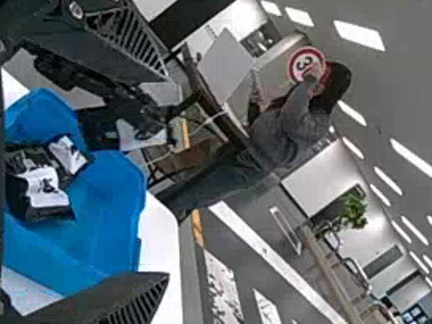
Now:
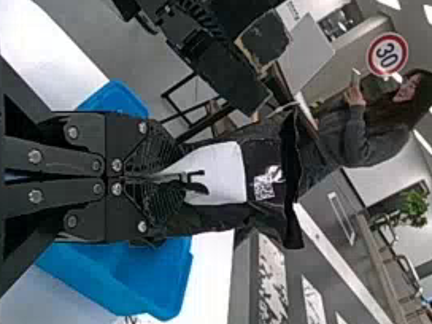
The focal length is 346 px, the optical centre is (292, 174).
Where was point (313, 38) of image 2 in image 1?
[233, 51]
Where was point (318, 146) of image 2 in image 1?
[251, 152]
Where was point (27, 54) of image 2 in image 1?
out of view
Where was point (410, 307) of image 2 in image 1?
[363, 306]
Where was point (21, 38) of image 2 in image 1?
out of view
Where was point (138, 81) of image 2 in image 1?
hidden
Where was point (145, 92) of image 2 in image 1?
hidden
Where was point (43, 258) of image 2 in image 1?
out of view
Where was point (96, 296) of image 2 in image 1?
[46, 277]
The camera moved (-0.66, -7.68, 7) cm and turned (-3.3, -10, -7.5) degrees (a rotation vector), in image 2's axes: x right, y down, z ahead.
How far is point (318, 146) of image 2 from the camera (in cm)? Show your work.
Match in image 1: (251, 152)
Lens distortion: small
Corrected for the turn = (251, 152) rotated by (3.3, 10, 7.5) degrees = (316, 131)
Parallax in y = 131 − 146 = -15 px
Pixels from centre = 131 − 174 = -43 px
Depth = (focal length × move down − pixels from centre × move ahead) / parallax = (346 × (-7.68) − (-43) × 7) / (-15) = (-2657.28 − (-301)) / (-15) = -2356.28 / (-15) = 157.1 cm
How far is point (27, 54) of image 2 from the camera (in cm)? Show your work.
Match in image 1: out of view, so can't triangulate
Estimated depth ≈ 50.7 cm
